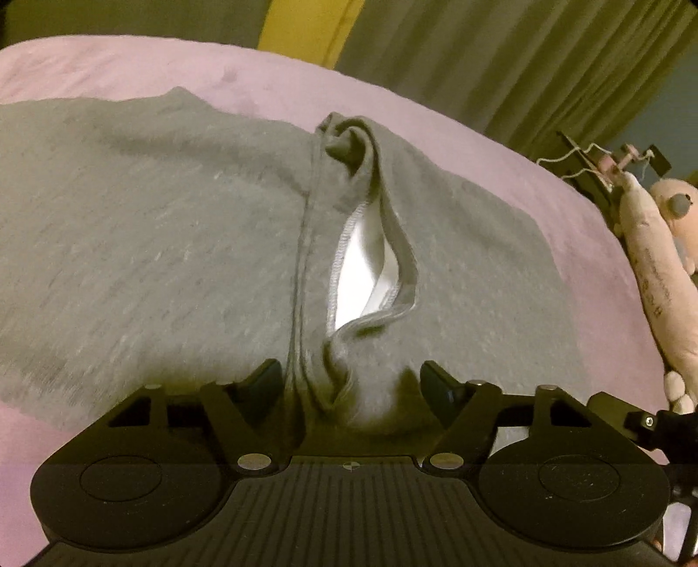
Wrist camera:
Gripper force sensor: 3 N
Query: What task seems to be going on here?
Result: Folding or handling laundry on a bed
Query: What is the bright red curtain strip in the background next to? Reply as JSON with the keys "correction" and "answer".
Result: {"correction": "The bright strip is yellow, not red.", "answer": "It is next to darker olive-brown curtain fabric."}
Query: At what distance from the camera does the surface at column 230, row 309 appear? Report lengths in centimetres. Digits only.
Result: 14.5
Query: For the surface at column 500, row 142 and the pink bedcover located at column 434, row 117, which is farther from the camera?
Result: surface at column 500, row 142
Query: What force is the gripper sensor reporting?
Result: The gripper force sensor is reporting 3 N.
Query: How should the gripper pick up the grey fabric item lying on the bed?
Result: Pinch a raised fold of the cloth gently and lift it slowly so it doesn't snag or drag the cover beneath.
